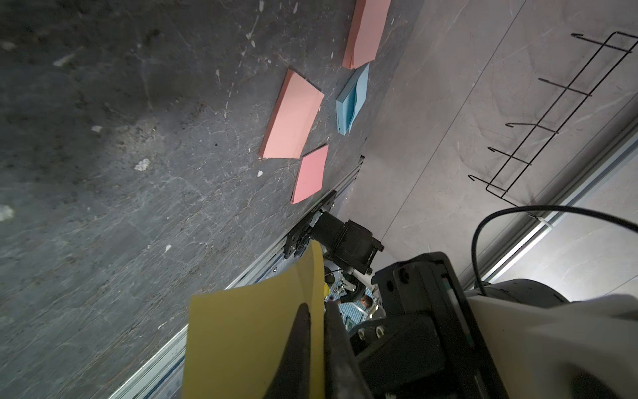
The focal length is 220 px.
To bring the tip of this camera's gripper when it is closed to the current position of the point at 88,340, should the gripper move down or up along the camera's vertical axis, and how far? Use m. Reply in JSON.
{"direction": "down", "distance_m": 0.038}

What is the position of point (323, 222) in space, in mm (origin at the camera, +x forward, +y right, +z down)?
(461, 11, 61)

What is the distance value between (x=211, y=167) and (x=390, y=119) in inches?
23.05

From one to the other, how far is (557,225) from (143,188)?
794 millimetres

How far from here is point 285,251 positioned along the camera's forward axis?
42.1 cm

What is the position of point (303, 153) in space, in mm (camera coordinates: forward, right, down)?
(297, -19, -46)

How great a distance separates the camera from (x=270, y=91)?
180 millimetres

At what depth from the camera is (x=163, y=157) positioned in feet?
0.416

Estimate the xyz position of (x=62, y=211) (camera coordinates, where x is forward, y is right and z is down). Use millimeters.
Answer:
(98, -113, 9)

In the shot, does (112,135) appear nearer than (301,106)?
Yes

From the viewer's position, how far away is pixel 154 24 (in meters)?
0.095

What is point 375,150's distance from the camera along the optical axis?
0.695 metres

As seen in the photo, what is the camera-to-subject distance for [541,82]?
1.545 feet

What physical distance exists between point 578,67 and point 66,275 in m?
0.767

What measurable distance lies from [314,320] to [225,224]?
162mm

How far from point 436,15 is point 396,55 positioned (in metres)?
0.158

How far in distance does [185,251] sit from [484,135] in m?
0.658

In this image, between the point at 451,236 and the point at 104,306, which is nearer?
the point at 104,306

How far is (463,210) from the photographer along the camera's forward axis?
63.0 cm

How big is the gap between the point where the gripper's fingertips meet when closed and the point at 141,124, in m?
0.119

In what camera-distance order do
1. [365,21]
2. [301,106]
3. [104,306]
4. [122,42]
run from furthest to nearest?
[365,21]
[301,106]
[104,306]
[122,42]

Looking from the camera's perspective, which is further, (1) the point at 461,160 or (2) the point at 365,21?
(1) the point at 461,160

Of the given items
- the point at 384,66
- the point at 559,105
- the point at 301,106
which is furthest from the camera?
the point at 559,105

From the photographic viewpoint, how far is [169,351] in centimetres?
23.2

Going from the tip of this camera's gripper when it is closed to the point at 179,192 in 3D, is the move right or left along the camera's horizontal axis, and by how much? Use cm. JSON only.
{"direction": "left", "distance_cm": 9.2}

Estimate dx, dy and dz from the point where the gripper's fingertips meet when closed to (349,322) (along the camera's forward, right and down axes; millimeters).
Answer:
(477, 81, 266)

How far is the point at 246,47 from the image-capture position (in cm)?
14.1
